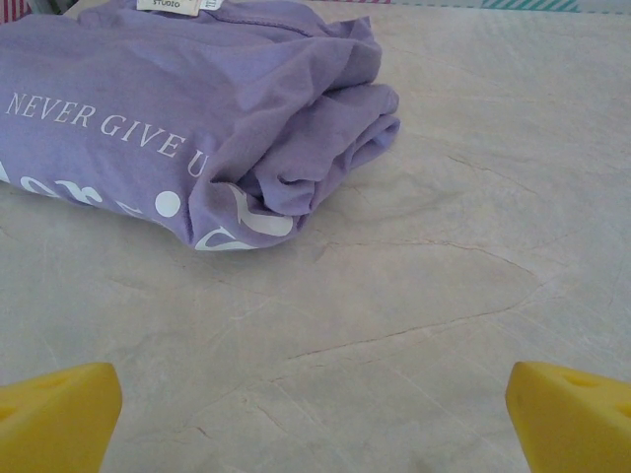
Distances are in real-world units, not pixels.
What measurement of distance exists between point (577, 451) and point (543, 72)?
0.293 m

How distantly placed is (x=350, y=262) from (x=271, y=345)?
53 millimetres

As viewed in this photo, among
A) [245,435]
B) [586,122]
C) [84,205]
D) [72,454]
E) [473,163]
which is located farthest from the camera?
[586,122]

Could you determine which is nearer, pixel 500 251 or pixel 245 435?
pixel 245 435

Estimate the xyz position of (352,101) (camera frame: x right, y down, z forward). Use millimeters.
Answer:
(21, -69, 195)

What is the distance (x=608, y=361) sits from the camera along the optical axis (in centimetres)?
15.2

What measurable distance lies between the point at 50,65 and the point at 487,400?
24.4cm

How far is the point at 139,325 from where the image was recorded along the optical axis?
0.532 feet

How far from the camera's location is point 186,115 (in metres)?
0.168

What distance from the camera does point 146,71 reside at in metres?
0.182

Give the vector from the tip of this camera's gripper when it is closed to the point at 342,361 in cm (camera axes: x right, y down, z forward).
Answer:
(1.2, 1.4, 6.0)

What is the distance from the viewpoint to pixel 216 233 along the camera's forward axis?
0.497 feet

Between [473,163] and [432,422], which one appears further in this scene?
[473,163]

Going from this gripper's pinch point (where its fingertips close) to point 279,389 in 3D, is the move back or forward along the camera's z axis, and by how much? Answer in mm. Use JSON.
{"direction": "forward", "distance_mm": 53}

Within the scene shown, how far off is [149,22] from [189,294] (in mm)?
155

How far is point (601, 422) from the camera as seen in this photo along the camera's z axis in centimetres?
6.5

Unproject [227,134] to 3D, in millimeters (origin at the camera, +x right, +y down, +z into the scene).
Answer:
(-35, -44, 165)

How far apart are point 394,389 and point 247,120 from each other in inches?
4.71

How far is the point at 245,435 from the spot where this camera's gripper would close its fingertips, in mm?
61

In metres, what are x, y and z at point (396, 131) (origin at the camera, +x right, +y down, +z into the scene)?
(0.053, -0.065, 0.235)

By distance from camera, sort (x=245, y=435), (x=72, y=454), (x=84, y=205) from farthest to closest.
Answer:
1. (x=84, y=205)
2. (x=245, y=435)
3. (x=72, y=454)

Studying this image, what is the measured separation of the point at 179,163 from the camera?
15.7 centimetres

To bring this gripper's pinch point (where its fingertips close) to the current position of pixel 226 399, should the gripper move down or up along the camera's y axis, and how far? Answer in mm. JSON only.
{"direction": "down", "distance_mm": 25}

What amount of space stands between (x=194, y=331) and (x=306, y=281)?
0.052 m

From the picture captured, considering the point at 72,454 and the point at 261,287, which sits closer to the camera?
the point at 72,454

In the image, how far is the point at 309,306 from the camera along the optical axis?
16.7 centimetres

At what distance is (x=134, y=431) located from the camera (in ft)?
0.452
